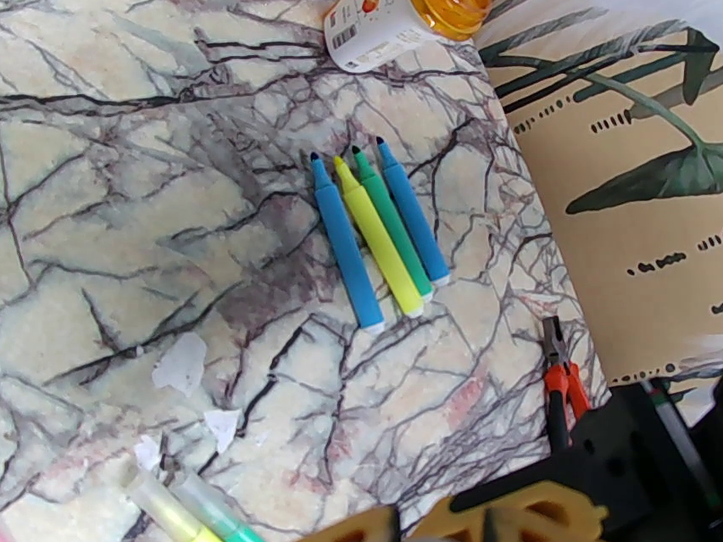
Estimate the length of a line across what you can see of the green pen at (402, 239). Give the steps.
True size ≈ 11.7 cm
Endpoints: (354, 148), (431, 293)
Size in pixels = √((431 − 354)² + (293 − 148)²) = 164 px
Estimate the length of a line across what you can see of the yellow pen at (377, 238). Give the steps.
True size ≈ 12.1 cm
Endpoints: (335, 158), (417, 315)
Size in pixels = √((417 − 335)² + (315 − 158)²) = 177 px
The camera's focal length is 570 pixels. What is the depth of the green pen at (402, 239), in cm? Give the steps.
Depth = focal length × true size / size in pixels = 570 × 11.7 / 164 = 40.7 cm
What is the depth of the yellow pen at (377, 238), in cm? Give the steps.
Depth = focal length × true size / size in pixels = 570 × 12.1 / 177 = 39.0 cm
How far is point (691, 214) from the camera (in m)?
0.663
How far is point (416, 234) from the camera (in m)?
0.422
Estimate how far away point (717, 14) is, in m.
0.580
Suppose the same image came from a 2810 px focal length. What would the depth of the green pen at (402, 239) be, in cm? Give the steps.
Depth = focal length × true size / size in pixels = 2810 × 11.7 / 164 = 200.5 cm
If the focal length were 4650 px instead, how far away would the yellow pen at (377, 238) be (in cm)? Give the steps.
Depth = focal length × true size / size in pixels = 4650 × 12.1 / 177 = 317.9 cm
